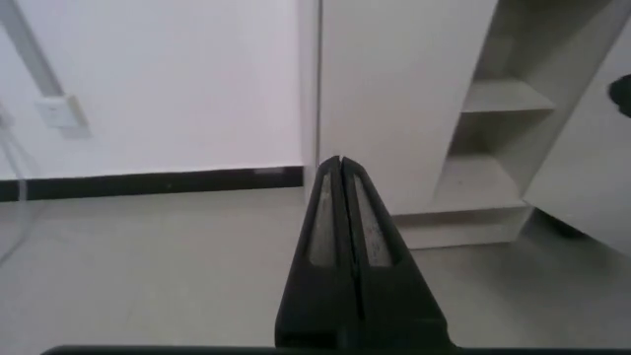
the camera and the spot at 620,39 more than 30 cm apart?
Yes
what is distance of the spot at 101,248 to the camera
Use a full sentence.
The distance between the lens and the spot at 101,248 is 81.7 cm.
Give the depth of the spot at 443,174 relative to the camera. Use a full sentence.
The distance between the lens and the spot at 443,174 is 83.1 cm.
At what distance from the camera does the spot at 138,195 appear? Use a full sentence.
The spot at 138,195 has a depth from the camera of 94.0 cm.
